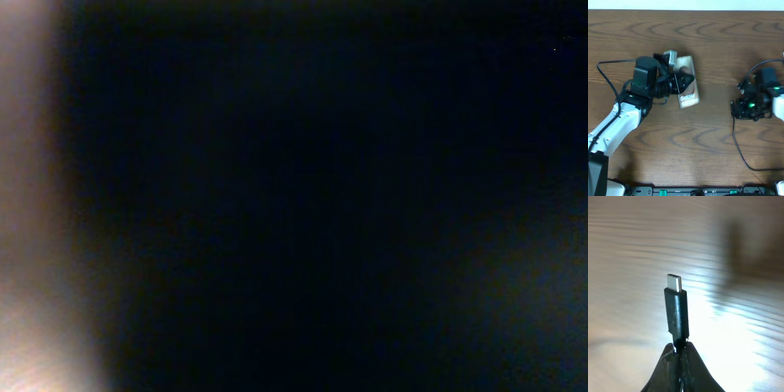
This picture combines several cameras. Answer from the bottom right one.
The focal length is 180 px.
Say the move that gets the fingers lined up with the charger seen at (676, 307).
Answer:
right: 0.0 inches, then up: 1.2 inches
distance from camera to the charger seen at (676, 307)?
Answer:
about 3.4 inches
